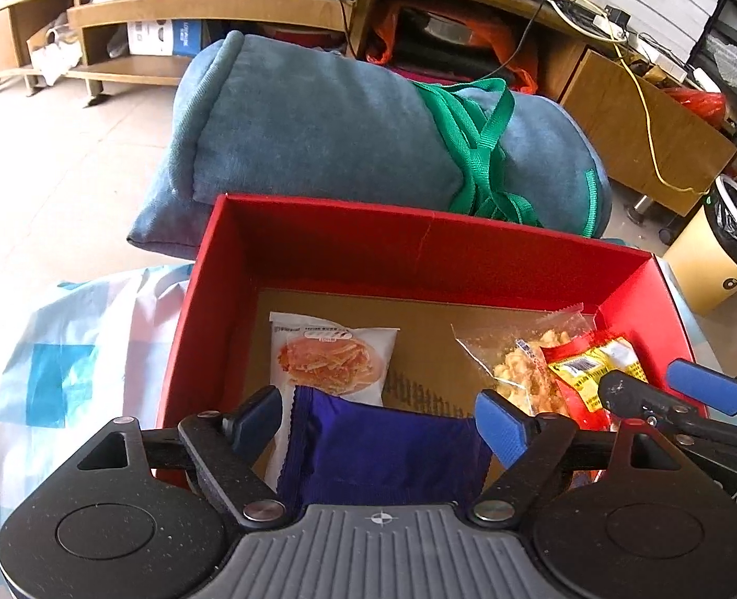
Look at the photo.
Of the rolled blue cushion at pixel (330, 124) and the yellow-and-red packet at pixel (591, 359), which sits deeper in the scene? Answer in JSON.
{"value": "rolled blue cushion"}

I want to know how far the red box at pixel (423, 225) is from the camera. [centimeters] Answer in JSON.
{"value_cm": 20.7}

What's the depth of the spot at pixel (682, 302) in this frame? [centimeters] Answer in JSON.
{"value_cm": 28.8}

Can you tell how far the purple packet at pixel (382, 458) is from the camera? [centimeters] Answer in JSON.
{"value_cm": 16.4}

how far apart the red box at pixel (423, 225) and the rolled blue cushion at pixel (330, 124)
[centimeters] Answer in JSON.
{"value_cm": 8.4}

The spot at pixel (615, 195) or the white packet at pixel (330, 355): which one is nearer the camera? Answer in JSON.
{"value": "white packet at pixel (330, 355)"}

Estimate the camera's range to the spot at pixel (239, 391). [centimeters] Answer in JSON.
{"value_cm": 20.2}

How far from the camera would you say the spot at pixel (121, 145) is? [centimeters] Answer in JSON.
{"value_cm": 68.6}

